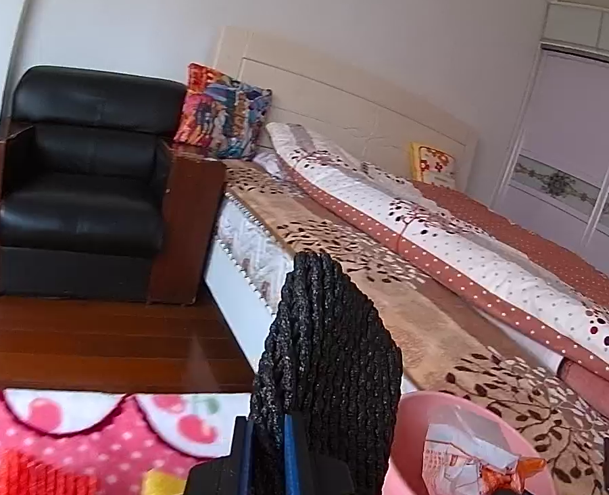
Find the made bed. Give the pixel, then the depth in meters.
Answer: x=468, y=253, 0.85 metres
